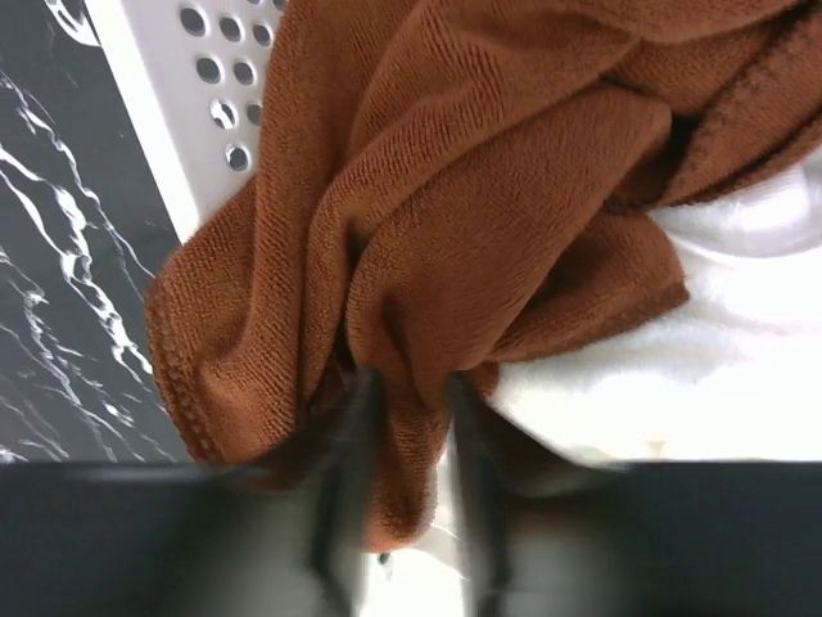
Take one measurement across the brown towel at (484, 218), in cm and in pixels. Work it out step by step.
Actual size ≈ 11.8 cm
Edge pixels: (264, 102), (663, 312)
Apparent size = √((663 − 264)² + (312 − 102)²) = 451 px
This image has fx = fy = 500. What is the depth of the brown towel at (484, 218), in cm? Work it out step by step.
Distance = focal length × actual size / apparent size = 500 × 11.8 / 451 = 13.1 cm
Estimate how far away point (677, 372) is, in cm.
14.9
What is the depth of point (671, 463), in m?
0.04
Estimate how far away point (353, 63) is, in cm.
13.3
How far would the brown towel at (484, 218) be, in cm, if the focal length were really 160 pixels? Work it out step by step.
Distance = focal length × actual size / apparent size = 160 × 11.8 / 451 = 4.2 cm
